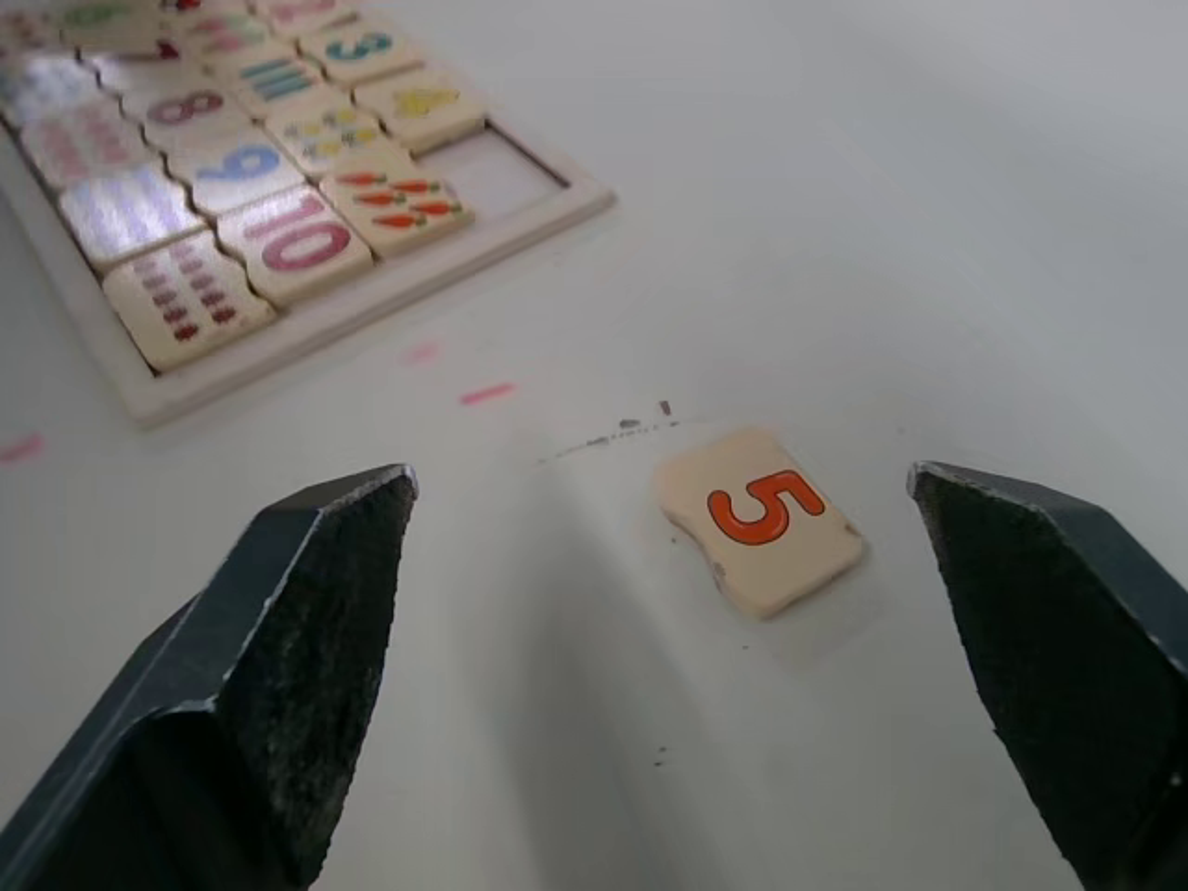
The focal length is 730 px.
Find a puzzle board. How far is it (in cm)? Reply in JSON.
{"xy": [236, 180], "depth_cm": 18.9}
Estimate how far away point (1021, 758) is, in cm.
7.7
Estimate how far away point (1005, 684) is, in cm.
8.0
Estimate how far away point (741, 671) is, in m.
0.121
